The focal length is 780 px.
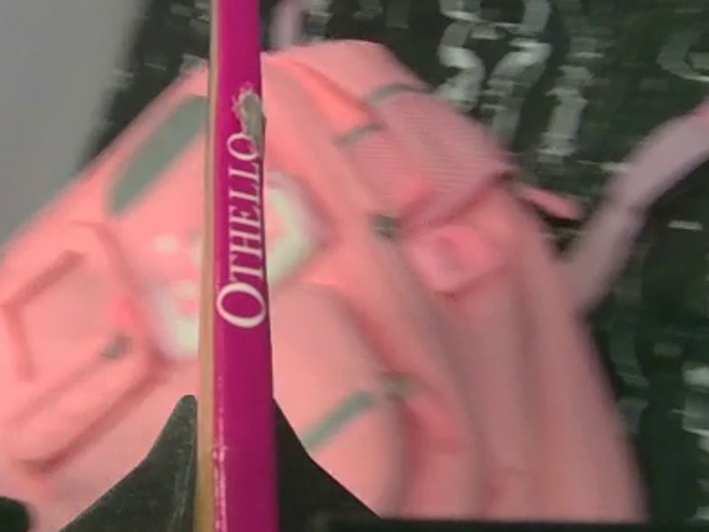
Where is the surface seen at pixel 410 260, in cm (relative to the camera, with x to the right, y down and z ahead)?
(2.5, -0.2, 38.6)

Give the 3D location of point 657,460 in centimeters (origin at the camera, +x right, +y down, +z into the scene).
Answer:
(12.8, 8.4, 35.2)

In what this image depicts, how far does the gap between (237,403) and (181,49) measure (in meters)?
0.68

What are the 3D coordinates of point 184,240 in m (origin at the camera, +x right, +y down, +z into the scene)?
(-0.101, -0.015, 0.454)

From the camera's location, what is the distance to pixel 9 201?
27.79 inches

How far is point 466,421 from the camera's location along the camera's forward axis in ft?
1.08

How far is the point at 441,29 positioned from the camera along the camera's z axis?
1.743ft

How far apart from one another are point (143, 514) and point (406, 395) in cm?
26.3

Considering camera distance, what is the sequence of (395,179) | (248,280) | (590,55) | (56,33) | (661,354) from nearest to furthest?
(248,280), (661,354), (395,179), (590,55), (56,33)

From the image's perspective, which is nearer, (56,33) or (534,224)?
(534,224)

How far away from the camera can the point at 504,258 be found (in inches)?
15.08

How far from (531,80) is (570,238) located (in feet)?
0.36

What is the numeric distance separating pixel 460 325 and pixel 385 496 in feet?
0.28

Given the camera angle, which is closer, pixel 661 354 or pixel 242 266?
pixel 242 266

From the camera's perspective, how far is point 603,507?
0.33m

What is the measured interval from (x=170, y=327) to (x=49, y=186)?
1.233ft

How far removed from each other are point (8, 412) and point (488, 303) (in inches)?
12.24

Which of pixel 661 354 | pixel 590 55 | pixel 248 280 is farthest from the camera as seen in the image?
pixel 590 55

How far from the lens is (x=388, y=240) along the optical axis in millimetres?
395

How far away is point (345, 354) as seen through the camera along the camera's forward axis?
1.205ft

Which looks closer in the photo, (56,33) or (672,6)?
(672,6)

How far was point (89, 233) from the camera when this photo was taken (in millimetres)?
512

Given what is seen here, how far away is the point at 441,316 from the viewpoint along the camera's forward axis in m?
0.37
